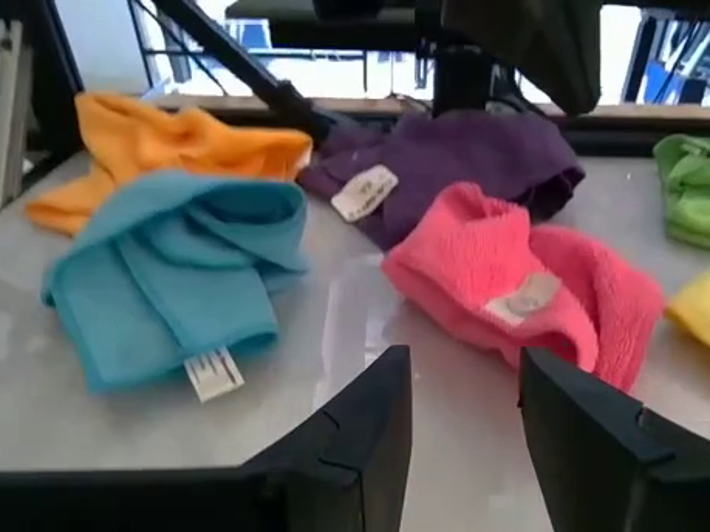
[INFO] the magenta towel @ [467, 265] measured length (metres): 0.132
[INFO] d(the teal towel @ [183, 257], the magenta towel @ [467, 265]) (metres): 0.144
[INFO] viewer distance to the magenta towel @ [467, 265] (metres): 0.255
